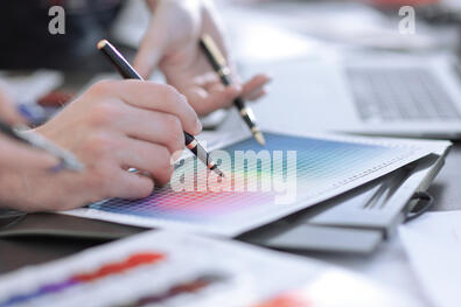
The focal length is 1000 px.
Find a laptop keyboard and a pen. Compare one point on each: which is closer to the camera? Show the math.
Laptop keyboard: pixel (399, 95), depth ≈ 103.0 cm
Pen: pixel (135, 75), depth ≈ 78.4 cm
Compare the depths: 78.4 < 103.0
Closer to the camera: pen
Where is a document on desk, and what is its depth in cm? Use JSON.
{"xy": [260, 182], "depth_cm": 73.4}
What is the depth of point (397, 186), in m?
0.72
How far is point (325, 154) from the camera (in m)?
0.78
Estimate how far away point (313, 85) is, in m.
1.08
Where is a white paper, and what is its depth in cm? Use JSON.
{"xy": [288, 208], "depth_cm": 68.0}
